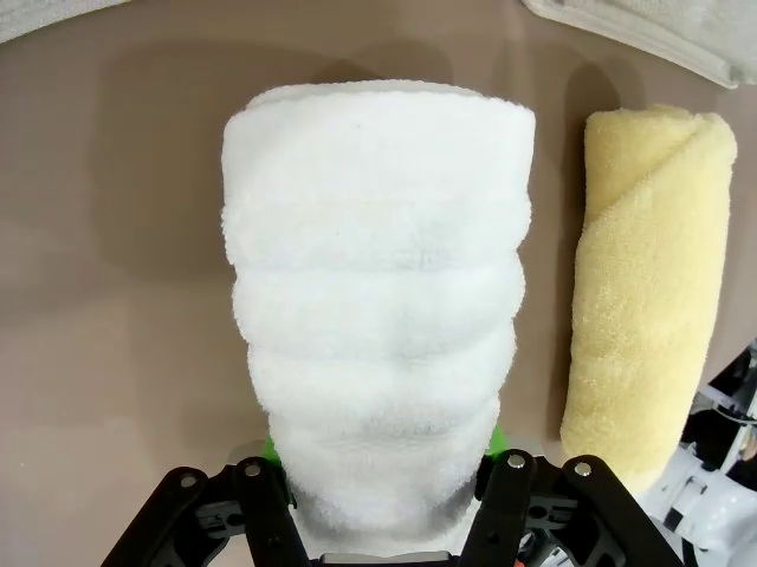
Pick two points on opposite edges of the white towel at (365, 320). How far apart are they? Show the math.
True span: about 6.9 cm
Endpoints: (233, 314), (513, 328)
Span in pixels = sqrt((513 - 233)^2 + (328 - 314)^2) = 280 px
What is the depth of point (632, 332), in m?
0.17
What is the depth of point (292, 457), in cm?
10.0
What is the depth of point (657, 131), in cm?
14.4
